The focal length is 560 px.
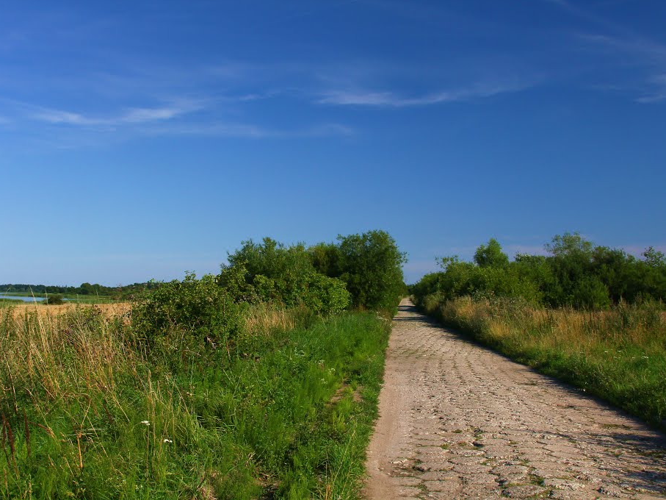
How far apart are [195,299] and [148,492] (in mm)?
6039

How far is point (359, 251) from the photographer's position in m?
34.0

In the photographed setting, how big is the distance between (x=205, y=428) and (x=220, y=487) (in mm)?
1388

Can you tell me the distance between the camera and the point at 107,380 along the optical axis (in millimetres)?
6823

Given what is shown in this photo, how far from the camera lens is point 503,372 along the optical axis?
13.2 meters

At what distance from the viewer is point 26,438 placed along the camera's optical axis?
4831mm

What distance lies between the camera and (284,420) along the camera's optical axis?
6931mm

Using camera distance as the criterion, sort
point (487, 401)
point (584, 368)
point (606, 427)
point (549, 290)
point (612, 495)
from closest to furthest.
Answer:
point (612, 495) → point (606, 427) → point (487, 401) → point (584, 368) → point (549, 290)

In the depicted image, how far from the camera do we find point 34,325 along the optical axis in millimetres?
9262

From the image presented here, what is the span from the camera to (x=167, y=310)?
995cm

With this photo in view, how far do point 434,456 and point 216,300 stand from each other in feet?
17.5

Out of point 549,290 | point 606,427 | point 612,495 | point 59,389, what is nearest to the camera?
point 612,495

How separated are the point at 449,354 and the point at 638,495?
39.2ft

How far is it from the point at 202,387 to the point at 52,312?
4455 mm

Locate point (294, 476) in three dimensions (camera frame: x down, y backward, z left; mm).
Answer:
(2151, -5302, 369)

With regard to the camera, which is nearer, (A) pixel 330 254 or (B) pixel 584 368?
(B) pixel 584 368

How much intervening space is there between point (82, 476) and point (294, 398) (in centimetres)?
370

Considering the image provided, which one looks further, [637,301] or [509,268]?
[509,268]

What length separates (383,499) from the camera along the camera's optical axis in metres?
5.12

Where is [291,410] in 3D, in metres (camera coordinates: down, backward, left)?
(2.12, -7.39, 0.55)

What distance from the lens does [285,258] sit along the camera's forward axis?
1105 inches

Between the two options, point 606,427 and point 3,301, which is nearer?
point 606,427

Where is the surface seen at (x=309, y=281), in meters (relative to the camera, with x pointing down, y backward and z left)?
(1.47, -25.60, 1.07)
